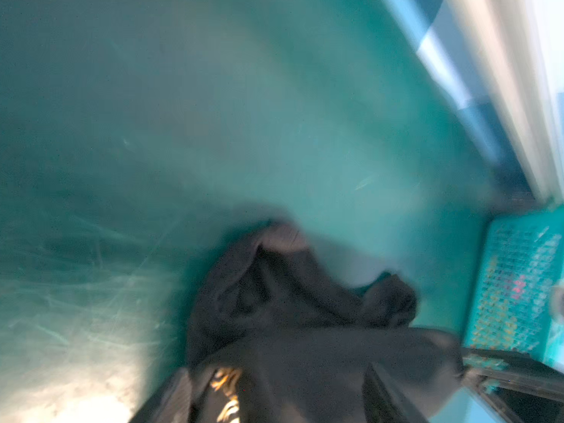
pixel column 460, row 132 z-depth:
34.0 cm.
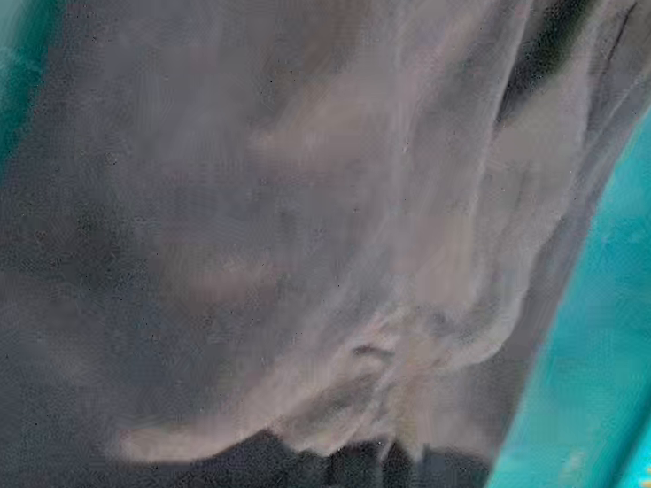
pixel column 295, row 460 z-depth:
15.2 cm.
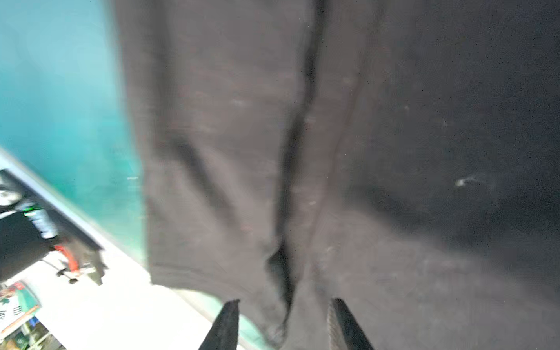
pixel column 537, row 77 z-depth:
7.7 cm.
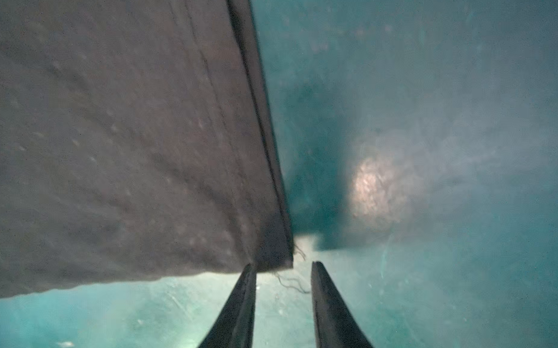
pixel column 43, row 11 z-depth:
7.9 cm.
